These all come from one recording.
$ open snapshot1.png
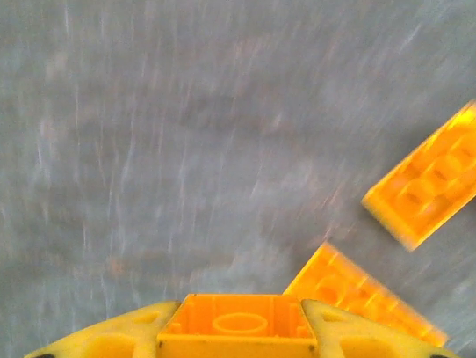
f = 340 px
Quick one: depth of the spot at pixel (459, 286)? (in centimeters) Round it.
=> Its depth is about 16cm.
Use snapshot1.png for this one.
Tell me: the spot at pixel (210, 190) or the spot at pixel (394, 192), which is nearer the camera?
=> The nearer one is the spot at pixel (394, 192).
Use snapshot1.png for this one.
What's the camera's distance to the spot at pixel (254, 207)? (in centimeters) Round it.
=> 19cm.
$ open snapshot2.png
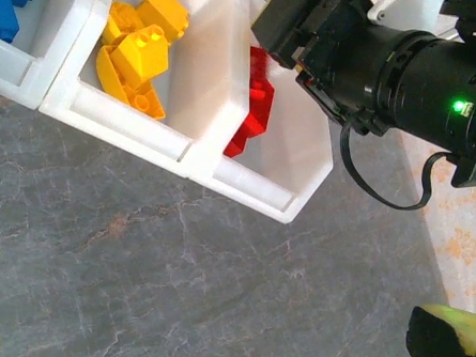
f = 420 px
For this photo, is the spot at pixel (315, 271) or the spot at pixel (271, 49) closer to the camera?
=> The spot at pixel (271, 49) is nearer the lens.
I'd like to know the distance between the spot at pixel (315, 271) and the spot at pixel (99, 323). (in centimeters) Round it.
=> Around 25cm, point to point.
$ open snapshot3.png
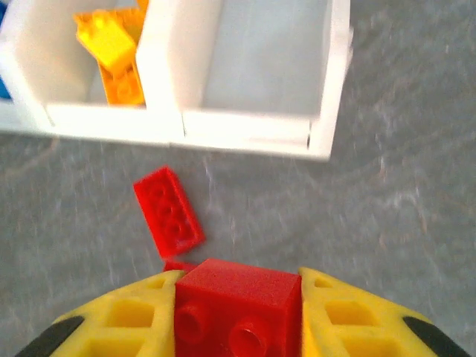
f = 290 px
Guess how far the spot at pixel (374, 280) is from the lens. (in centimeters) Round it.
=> Roughly 20cm from the viewpoint.
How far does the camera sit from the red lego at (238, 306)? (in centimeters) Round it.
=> Depth: 7cm.
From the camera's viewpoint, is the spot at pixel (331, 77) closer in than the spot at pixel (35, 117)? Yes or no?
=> Yes.
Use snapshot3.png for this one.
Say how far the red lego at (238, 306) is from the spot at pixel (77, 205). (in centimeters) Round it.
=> Around 24cm.
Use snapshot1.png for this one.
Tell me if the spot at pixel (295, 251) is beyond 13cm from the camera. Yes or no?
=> Yes.
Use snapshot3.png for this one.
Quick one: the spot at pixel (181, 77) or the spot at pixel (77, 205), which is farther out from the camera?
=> The spot at pixel (77, 205) is the farther one.
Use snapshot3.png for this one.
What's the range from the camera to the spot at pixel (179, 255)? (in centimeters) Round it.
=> The spot at pixel (179, 255) sits about 23cm away.
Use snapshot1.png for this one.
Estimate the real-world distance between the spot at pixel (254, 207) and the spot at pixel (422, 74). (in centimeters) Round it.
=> Close to 12cm.
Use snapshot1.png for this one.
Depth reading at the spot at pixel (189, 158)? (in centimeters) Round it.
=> About 20cm.
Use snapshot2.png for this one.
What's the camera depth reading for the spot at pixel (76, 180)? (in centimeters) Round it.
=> Looks like 28cm.
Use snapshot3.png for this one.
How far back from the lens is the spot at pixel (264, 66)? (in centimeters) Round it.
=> About 26cm from the camera.
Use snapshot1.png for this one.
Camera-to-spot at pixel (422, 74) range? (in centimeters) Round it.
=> It's 19cm away.
